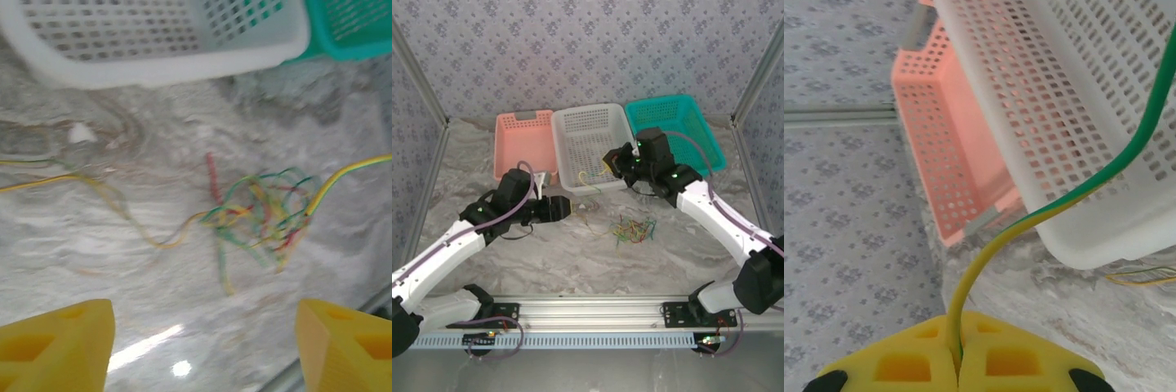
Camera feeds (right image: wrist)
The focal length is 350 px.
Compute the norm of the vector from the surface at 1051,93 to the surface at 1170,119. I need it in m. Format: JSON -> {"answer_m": 0.102}
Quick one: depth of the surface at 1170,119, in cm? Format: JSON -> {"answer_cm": 28.6}
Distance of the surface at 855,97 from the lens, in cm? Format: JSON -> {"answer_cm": 75.2}
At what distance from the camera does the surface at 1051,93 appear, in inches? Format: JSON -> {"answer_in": 13.1}
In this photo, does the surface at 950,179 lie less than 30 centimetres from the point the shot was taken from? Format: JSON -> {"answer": false}
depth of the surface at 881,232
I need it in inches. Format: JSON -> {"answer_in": 29.6}
